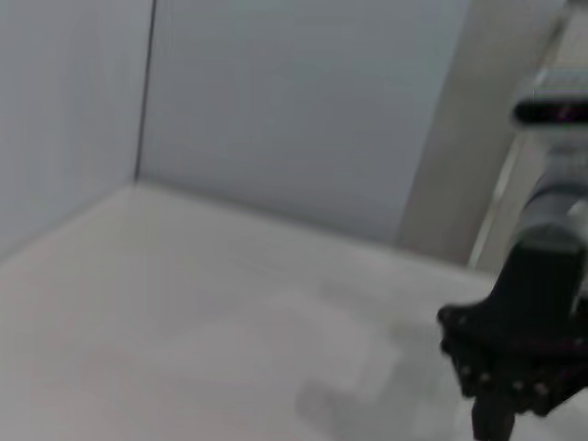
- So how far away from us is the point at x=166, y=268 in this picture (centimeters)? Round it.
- around 57 cm
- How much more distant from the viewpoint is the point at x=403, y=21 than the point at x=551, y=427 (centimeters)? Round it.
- around 22 cm
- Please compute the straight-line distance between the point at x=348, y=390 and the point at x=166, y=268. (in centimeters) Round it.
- around 22 cm
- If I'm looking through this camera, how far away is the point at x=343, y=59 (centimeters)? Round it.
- around 71 cm
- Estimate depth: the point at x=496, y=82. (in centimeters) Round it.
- around 157 cm
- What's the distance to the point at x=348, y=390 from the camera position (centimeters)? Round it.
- around 46 cm
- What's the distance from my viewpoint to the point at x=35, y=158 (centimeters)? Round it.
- around 53 cm
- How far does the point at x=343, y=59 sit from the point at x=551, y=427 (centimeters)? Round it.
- around 46 cm
